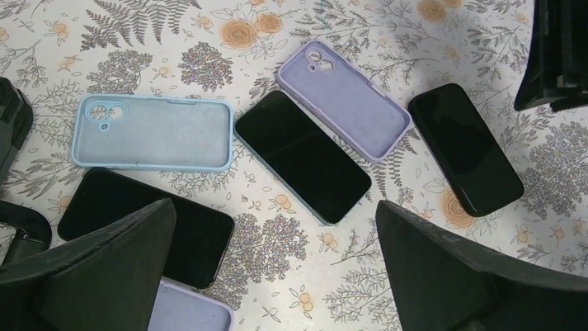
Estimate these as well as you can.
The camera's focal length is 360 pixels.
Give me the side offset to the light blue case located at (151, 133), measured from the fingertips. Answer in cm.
12.3 to the left
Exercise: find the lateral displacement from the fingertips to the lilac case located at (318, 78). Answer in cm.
5.1 to the right
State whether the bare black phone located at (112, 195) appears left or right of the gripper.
left
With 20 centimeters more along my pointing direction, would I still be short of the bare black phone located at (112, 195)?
No
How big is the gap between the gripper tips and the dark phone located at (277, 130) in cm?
22.8
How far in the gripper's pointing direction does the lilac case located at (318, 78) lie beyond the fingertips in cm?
25.4
